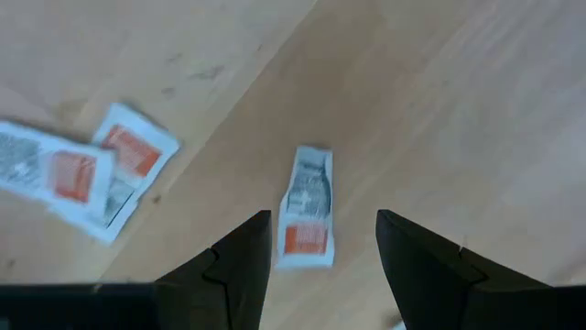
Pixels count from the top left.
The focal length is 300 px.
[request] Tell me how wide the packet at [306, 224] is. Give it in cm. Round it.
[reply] 2 centimetres
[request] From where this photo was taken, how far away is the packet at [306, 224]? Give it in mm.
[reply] 139 millimetres
